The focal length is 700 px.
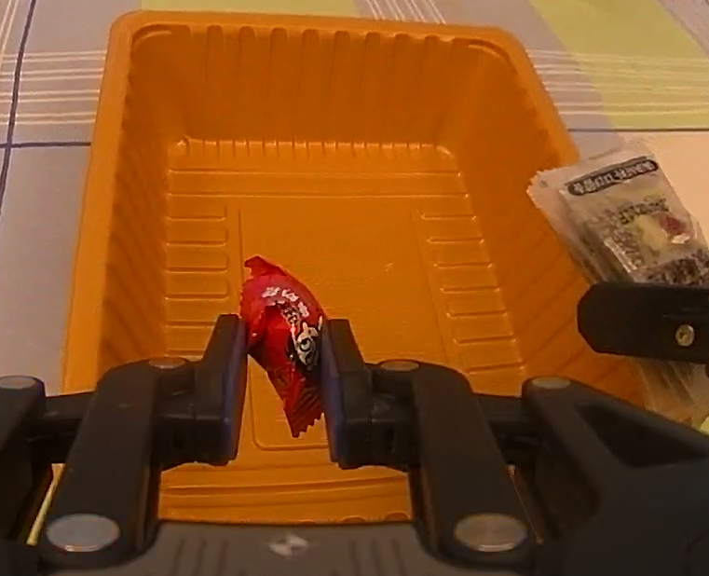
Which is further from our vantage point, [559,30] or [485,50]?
[559,30]

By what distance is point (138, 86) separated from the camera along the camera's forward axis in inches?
11.99

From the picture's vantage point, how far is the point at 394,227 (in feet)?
1.148

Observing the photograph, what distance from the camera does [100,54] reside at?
1.276ft

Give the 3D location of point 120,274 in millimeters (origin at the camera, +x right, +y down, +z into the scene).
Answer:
(-85, -4, 246)

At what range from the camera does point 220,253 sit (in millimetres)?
323

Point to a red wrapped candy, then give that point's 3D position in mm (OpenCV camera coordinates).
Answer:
(285, 326), at (-15, 9, 154)

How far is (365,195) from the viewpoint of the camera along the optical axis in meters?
0.359

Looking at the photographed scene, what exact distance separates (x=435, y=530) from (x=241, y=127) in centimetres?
32.0

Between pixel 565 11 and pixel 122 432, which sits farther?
pixel 565 11

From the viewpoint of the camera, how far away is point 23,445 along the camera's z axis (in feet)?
0.281

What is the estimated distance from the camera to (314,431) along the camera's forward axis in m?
0.281

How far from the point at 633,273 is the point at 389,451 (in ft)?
0.360

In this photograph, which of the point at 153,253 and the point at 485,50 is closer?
the point at 153,253

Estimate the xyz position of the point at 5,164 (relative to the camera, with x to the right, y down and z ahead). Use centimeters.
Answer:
(-18.3, -6.0, 32.9)

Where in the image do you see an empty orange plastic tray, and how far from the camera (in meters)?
(334, 98), 0.359 meters

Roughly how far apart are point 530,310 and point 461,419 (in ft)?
0.770

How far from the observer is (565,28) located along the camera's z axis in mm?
492

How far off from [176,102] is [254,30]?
5.6 centimetres
